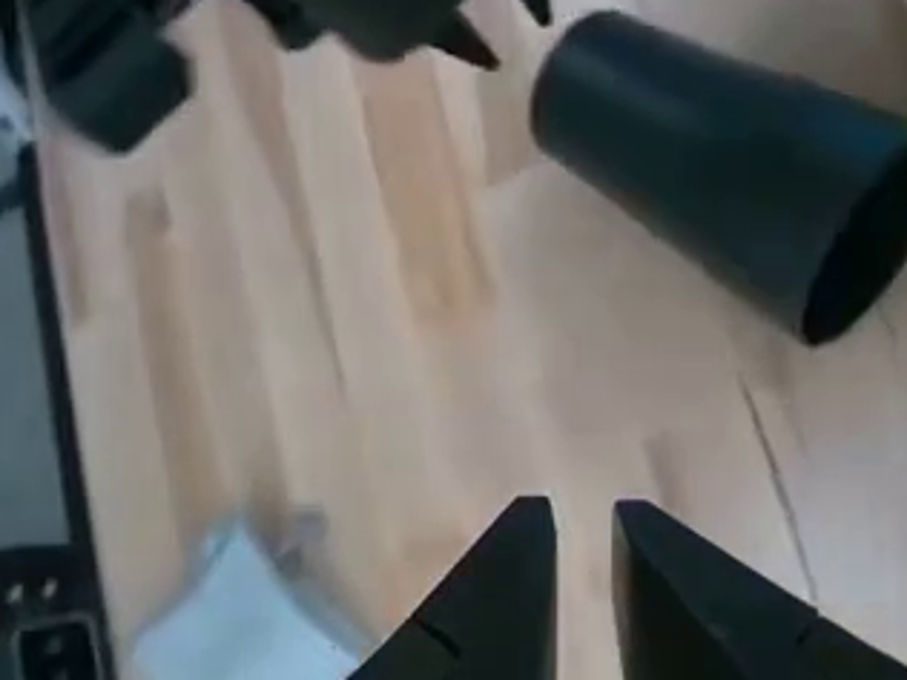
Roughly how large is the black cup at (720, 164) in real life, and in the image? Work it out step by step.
True span ≈ 14.4 cm
Edges: (540, 74), (905, 256)
Span in the image = √((905 - 540)² + (256 - 74)²) = 408 px
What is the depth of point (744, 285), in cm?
30.6
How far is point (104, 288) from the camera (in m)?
0.529
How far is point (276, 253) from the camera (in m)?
0.469
